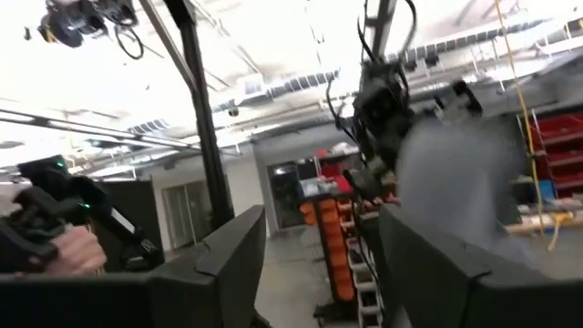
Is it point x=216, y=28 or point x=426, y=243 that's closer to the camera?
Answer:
point x=426, y=243
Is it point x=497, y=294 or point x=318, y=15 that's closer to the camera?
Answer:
point x=497, y=294
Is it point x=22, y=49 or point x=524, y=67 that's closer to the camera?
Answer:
point x=22, y=49
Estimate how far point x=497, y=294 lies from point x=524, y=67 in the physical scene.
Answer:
about 593 cm
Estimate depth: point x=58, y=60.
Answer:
about 307 cm
